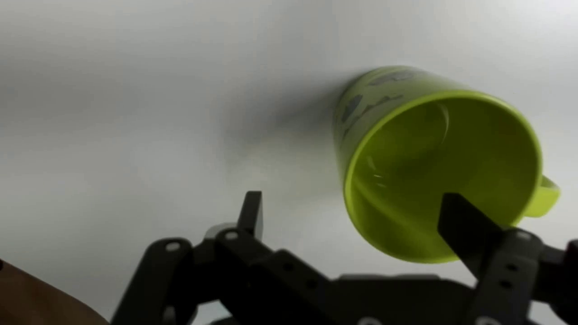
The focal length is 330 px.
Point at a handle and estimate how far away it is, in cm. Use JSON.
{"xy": [547, 195], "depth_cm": 17.3}
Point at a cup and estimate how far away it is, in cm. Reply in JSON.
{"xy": [432, 139], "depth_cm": 23.4}
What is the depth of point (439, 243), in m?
0.171
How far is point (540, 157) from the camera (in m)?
0.146
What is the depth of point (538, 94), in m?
0.224
